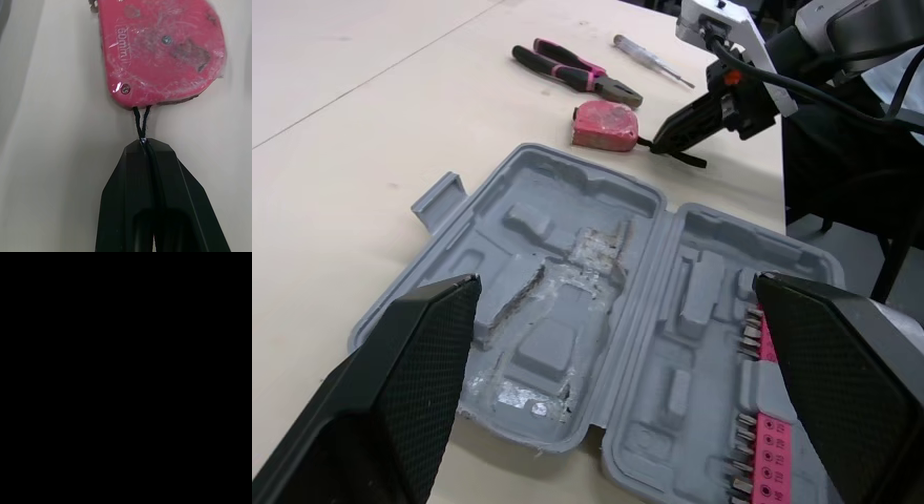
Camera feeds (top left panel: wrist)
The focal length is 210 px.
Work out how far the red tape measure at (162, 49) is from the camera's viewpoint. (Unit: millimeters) Looks like 95 mm.
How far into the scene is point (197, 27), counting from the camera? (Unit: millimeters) 97 mm or so.
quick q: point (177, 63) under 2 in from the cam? no
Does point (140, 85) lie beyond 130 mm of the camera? no
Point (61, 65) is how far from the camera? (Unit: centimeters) About 11.1 cm.
